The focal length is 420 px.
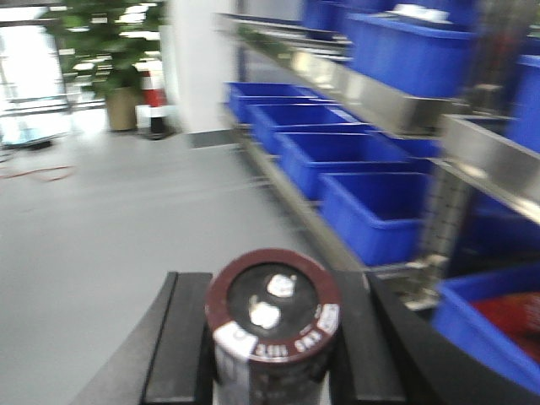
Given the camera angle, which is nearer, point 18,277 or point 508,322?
point 508,322

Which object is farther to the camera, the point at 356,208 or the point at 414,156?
the point at 414,156

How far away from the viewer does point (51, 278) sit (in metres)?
1.73

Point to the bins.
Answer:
(380, 212)

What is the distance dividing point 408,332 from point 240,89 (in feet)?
8.10

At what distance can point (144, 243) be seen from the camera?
1.94m

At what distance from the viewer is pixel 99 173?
101.68 inches

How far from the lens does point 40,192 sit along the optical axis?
2.36 meters

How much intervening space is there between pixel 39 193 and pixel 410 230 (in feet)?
6.69

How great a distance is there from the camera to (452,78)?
0.98m

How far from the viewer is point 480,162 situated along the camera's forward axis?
82.3 cm

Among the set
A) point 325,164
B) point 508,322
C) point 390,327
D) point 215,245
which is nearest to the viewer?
point 390,327

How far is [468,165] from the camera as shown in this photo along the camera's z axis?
84.7cm

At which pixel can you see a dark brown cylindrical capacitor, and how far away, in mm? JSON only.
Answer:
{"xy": [272, 316], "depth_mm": 96}

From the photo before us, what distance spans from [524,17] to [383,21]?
11.95 inches

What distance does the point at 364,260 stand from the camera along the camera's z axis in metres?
1.27

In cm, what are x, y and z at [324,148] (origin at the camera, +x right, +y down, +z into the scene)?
(23.7, -17.8, 185.9)

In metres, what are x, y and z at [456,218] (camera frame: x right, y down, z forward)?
(0.460, 0.073, 1.051)

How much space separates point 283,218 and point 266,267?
6.615 feet

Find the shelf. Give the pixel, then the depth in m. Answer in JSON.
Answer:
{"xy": [371, 94], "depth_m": 1.078}
